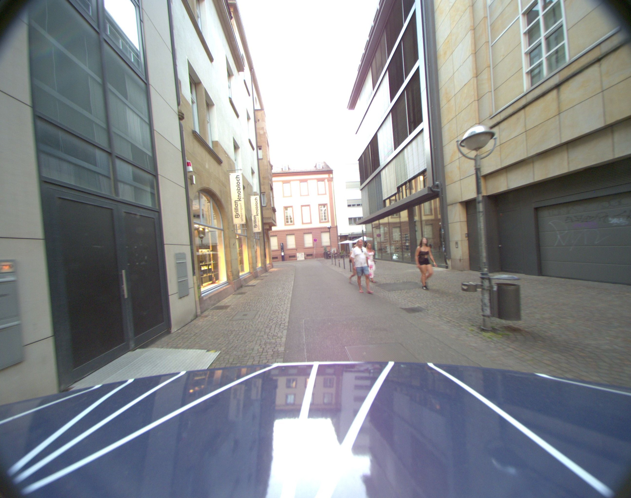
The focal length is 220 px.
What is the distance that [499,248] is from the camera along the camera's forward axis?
8.75 metres

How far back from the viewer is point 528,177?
23.1 ft

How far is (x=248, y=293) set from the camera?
9068 mm

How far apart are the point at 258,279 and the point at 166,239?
29.8 ft

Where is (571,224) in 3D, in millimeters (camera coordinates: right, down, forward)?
(7470, -803, 6498)

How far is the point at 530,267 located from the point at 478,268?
191cm

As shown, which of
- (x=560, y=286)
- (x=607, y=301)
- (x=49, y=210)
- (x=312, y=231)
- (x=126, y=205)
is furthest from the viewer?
(x=312, y=231)

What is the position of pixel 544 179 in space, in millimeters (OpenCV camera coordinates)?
(6787, -2143, 6601)

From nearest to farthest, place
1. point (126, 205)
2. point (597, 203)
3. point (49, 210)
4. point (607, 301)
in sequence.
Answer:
point (49, 210), point (126, 205), point (607, 301), point (597, 203)

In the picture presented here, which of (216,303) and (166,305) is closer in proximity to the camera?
(166,305)

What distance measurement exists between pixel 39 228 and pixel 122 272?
1.21 metres

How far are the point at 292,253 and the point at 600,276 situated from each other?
3075 centimetres

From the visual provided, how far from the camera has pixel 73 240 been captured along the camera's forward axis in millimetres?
2678

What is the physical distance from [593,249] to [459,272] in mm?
4364

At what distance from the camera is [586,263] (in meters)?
6.23

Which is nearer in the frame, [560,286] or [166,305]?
[166,305]

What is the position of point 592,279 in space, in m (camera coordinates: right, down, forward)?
(7.63, 0.78, 6.12)

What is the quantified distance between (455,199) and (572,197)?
3.91 meters

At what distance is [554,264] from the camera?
7.03 metres

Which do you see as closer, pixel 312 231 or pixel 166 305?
pixel 166 305

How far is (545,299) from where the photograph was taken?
559cm

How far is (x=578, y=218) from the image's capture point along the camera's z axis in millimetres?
6307

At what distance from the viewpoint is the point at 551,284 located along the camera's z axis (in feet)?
22.1
